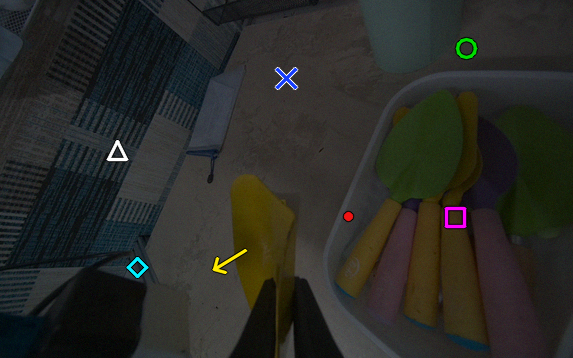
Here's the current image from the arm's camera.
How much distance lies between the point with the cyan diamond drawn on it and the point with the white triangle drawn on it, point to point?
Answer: 330 mm
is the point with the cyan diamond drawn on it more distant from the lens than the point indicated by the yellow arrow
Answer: yep
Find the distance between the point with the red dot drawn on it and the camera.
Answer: 229 mm
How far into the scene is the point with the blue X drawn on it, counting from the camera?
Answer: 437 mm
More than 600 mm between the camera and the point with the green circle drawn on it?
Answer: nope
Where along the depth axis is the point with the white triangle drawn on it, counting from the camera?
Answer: 555 mm
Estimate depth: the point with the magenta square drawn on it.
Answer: 183 mm
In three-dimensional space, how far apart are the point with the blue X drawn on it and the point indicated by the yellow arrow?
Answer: 407 mm
